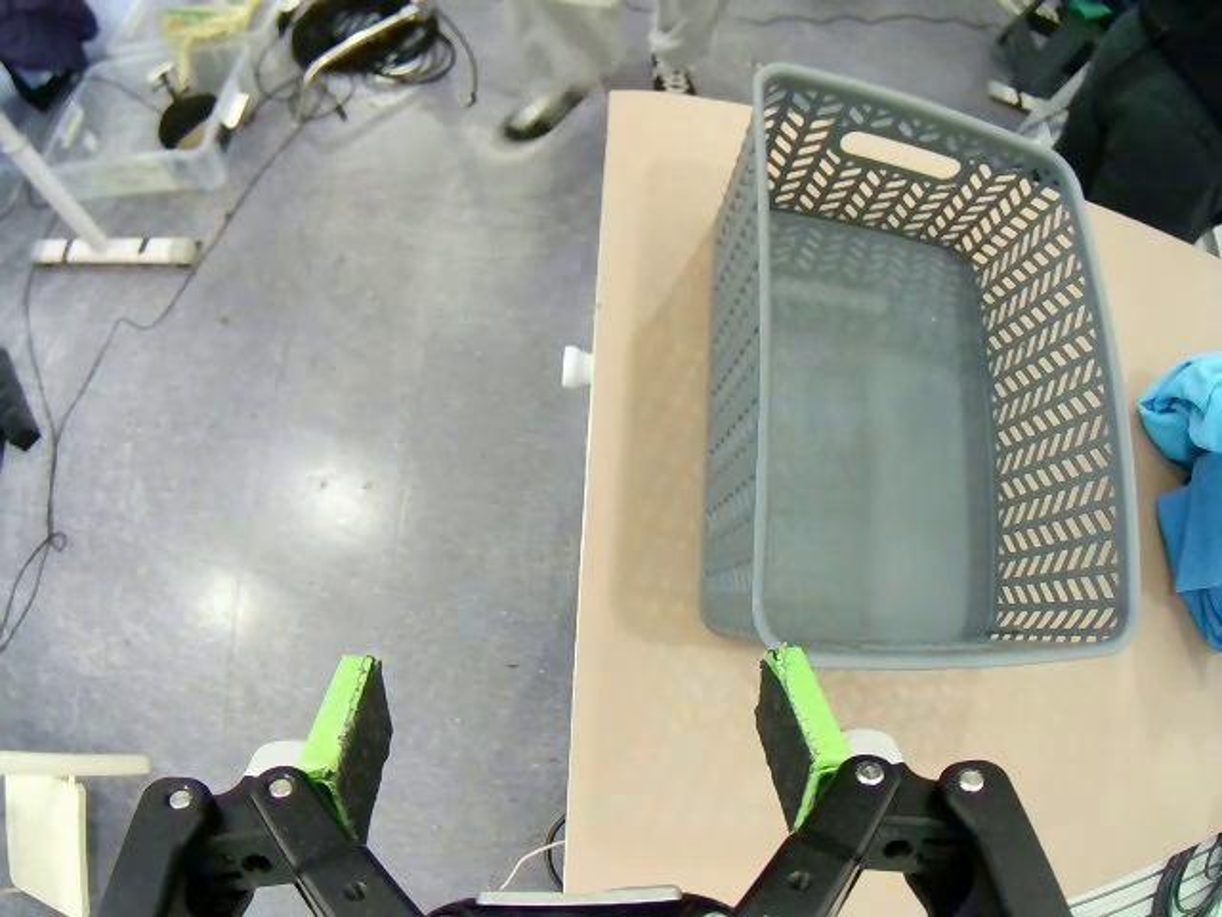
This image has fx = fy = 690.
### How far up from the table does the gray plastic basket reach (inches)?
About 4.8 inches

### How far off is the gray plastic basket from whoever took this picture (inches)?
About 16.4 inches

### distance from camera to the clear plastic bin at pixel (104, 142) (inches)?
About 52.6 inches

